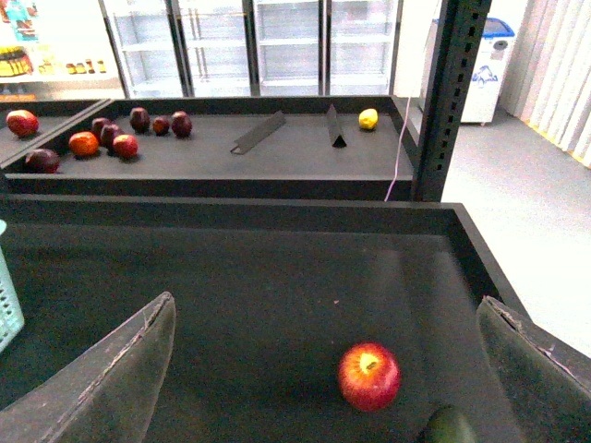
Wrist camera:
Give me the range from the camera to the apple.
0.458 metres.
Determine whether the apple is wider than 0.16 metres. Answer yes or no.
No.
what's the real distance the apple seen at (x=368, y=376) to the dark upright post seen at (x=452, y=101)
0.506 metres.
